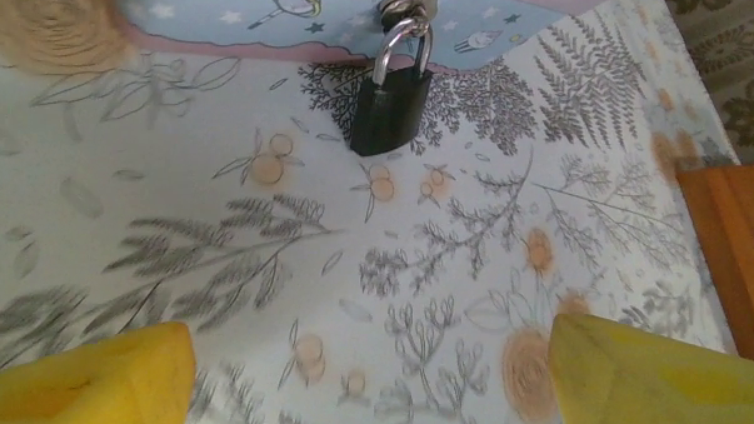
The gripper should point straight at the padlock at [389, 109]. How far must it move in each in-plane direction, in cm? Use signs: + is left and down.
-0.8, -1.3
